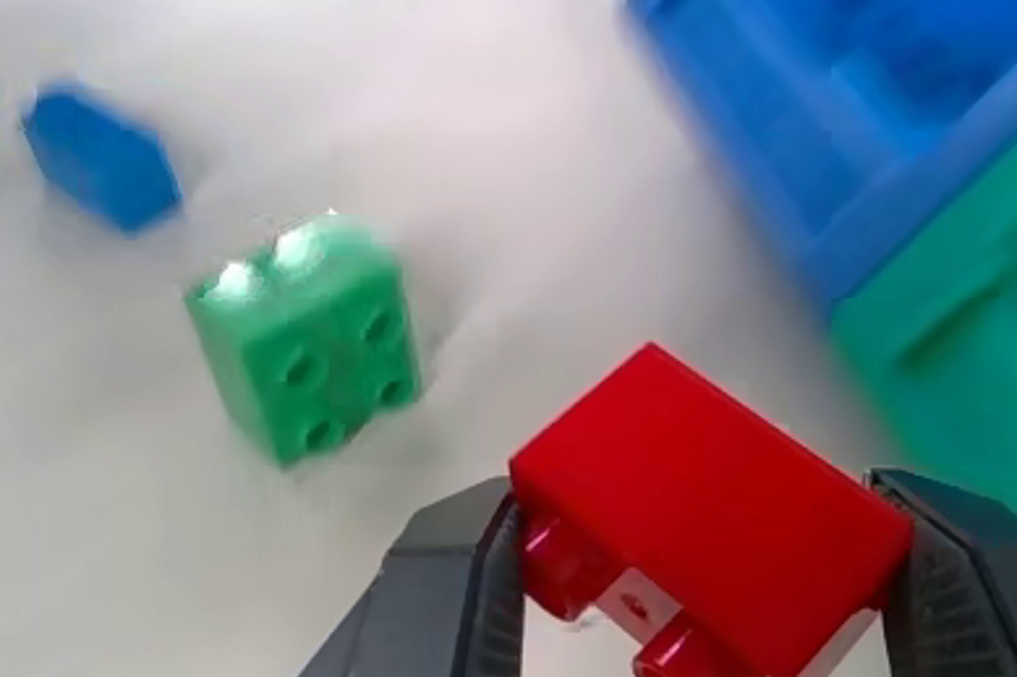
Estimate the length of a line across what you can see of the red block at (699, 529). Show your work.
Real size ~ 2.4 cm
Opposite edges: (621, 626), (781, 429)
Size in the image = sqrt((781 - 621)**2 + (626 - 429)**2) = 254 px
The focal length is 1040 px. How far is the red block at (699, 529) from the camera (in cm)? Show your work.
Depth = focal length * real size / size in the image = 1040 * 2.4 / 254 = 9.8 cm
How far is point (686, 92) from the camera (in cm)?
22.9
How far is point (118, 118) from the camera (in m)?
0.23
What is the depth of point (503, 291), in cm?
23.1
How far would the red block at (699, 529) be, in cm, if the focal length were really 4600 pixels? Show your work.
Depth = focal length * real size / size in the image = 4600 * 2.4 / 254 = 43.5 cm
